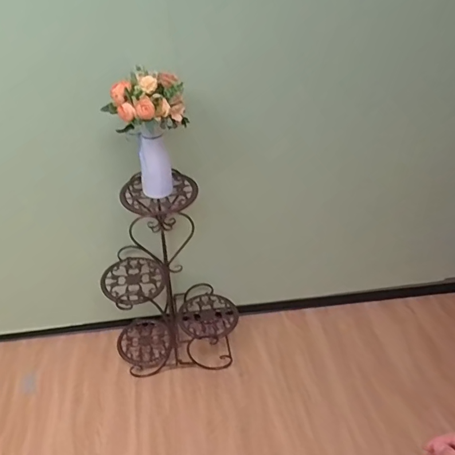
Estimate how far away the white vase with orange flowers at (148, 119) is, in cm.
113.4
